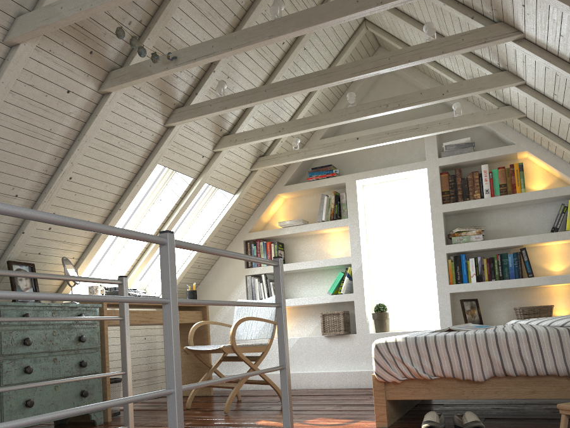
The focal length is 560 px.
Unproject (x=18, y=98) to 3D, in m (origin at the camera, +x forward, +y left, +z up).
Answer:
(2.80, 1.30, 0.56)

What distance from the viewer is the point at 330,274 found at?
508cm

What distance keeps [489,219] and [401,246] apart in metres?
0.79

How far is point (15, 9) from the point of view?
2.54 meters

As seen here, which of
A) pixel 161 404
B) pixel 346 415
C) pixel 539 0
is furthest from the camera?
pixel 161 404

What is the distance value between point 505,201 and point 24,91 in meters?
3.42

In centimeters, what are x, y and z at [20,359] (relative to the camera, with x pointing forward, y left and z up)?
(290, 143, -78)

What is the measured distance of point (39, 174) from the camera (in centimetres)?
317

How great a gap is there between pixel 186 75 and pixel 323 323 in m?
2.37

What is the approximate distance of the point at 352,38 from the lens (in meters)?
4.62

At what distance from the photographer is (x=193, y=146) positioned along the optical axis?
158 inches

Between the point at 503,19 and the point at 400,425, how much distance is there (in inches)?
81.2

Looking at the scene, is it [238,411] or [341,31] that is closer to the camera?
[238,411]

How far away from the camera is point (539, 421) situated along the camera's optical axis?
104 inches

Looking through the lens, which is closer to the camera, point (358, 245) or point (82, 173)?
point (82, 173)

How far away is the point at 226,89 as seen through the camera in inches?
154

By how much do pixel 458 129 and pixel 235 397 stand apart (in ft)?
8.79

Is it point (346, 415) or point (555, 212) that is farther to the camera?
point (555, 212)

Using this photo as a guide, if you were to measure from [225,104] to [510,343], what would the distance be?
83.1 inches

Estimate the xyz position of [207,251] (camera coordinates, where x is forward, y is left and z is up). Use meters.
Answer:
(1.76, 0.25, -0.12)

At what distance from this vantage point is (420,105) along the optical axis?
3.65 m

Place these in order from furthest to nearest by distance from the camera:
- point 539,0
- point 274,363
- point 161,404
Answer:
point 274,363 > point 161,404 > point 539,0

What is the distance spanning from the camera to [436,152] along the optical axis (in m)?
4.68
